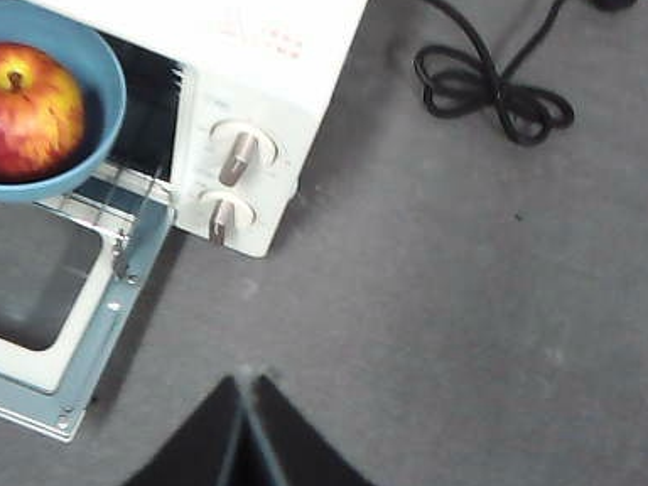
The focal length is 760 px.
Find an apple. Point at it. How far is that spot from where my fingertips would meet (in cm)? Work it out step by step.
Where the fingertips would meet: pixel (247, 393), depth ≈ 13.4 cm
Apple: pixel (10, 102), depth ≈ 39.4 cm
Forward = object depth - fingertip depth = 39.4 - 13.4 = 26.0 cm
Right of the fingertips ≈ -12.2 cm
Down from the fingertips ≈ -10.1 cm
Straight-line distance = √(forward² + right² + down²) = √(26.0² + (-12.2)² + (-10.1)²) = 30.4 cm
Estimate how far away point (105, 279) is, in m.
0.48
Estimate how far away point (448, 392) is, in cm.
52.6
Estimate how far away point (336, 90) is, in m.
0.62
